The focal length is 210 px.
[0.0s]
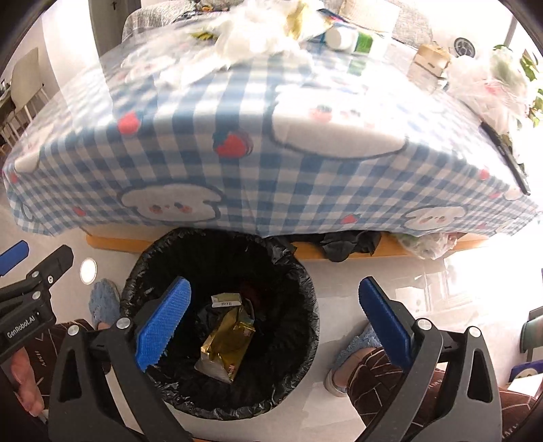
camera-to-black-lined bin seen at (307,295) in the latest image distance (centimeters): 26.3
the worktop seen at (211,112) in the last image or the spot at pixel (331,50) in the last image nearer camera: worktop seen at (211,112) in the last image
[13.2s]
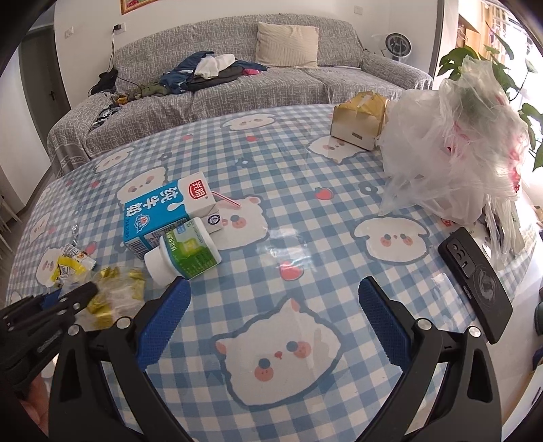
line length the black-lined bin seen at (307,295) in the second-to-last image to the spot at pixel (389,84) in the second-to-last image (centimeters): 28.8
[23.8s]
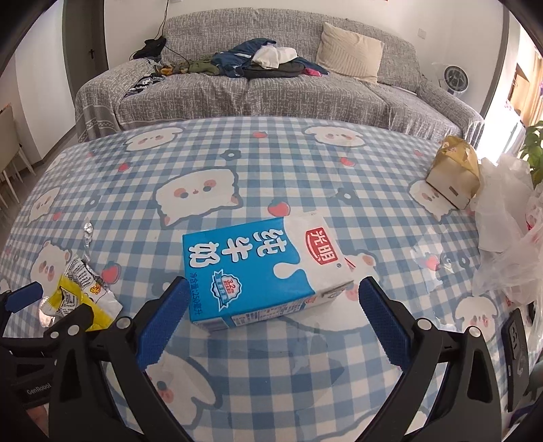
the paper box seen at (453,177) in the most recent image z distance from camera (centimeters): 23.9
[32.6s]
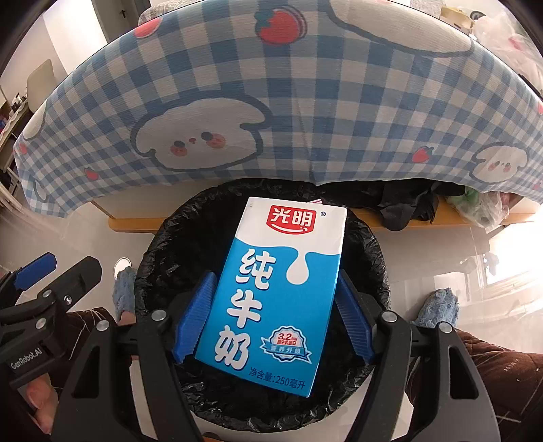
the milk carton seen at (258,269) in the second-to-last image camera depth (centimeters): 13.0
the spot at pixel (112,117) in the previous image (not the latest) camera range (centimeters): 65.9
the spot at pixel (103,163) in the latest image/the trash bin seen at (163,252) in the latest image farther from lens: trash bin seen at (163,252) in the latest image
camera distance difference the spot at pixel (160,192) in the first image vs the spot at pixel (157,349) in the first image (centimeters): 10.8
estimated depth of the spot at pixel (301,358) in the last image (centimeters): 8.2
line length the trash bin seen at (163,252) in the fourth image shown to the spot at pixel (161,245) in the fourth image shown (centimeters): 0.8
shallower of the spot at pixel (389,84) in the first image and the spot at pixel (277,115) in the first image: spot at pixel (277,115) in the first image
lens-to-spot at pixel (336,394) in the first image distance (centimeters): 37.6
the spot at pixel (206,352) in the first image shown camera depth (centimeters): 26.5
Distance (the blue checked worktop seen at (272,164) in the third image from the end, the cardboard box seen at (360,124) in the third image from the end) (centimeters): 17.2
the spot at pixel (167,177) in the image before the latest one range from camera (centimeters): 24.2
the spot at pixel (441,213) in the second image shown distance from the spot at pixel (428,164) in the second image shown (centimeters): 6.9
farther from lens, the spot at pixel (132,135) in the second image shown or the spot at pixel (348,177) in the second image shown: spot at pixel (132,135) in the second image shown
